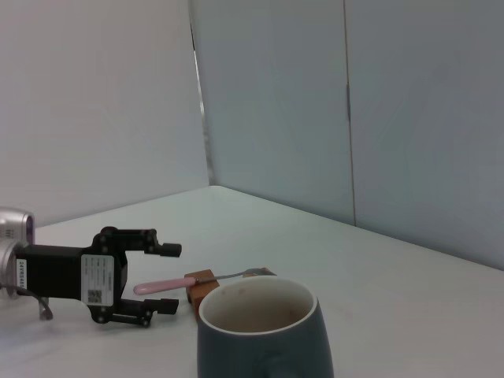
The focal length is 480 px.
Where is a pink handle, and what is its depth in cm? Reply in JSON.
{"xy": [150, 287], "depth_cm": 47.7}
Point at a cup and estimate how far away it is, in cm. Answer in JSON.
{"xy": [249, 326], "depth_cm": 33.2}
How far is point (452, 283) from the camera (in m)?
0.508
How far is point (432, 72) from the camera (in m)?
0.541
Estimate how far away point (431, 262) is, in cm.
56.0
